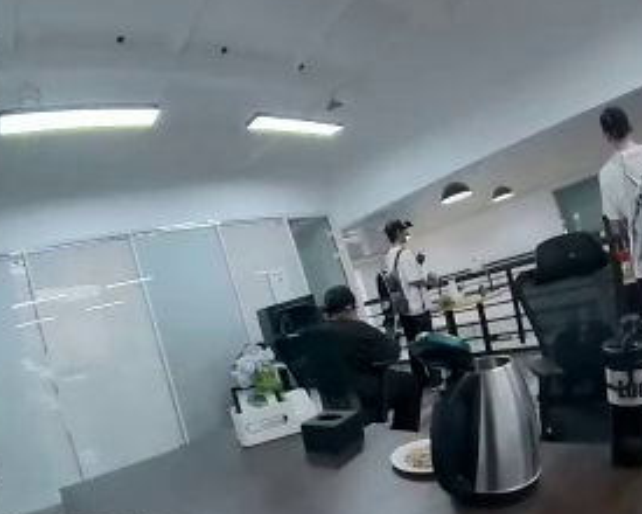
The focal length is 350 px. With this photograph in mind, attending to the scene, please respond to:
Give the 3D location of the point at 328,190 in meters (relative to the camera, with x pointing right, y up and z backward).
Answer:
(0.124, 1.012, -5.857)

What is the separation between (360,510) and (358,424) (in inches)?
13.76

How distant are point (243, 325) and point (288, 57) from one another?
3039 mm

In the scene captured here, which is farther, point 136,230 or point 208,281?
point 208,281

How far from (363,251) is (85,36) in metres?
4.588

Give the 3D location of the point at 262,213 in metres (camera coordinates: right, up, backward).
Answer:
(-0.722, 0.566, -4.718)

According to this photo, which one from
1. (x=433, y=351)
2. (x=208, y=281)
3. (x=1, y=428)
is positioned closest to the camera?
(x=433, y=351)

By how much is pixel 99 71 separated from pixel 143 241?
5.588ft

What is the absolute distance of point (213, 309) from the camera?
3716 millimetres

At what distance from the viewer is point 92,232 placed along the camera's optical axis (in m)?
2.984

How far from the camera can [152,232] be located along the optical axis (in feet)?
11.454

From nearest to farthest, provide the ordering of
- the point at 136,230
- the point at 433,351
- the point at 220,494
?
the point at 433,351 → the point at 220,494 → the point at 136,230

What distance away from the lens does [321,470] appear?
2.385ft

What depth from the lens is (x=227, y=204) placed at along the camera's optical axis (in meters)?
4.348

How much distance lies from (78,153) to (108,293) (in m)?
1.553

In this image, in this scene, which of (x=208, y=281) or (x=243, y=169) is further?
(x=243, y=169)

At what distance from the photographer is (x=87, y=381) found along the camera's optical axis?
8.139ft

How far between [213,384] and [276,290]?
57.98 inches

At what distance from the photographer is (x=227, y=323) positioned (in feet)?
12.433

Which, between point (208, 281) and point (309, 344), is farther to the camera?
point (208, 281)

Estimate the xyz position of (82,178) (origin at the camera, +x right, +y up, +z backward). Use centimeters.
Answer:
(-229.4, 94.2, -310.9)

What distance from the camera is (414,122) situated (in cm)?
472.5

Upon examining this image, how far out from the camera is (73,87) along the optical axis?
258.4 centimetres
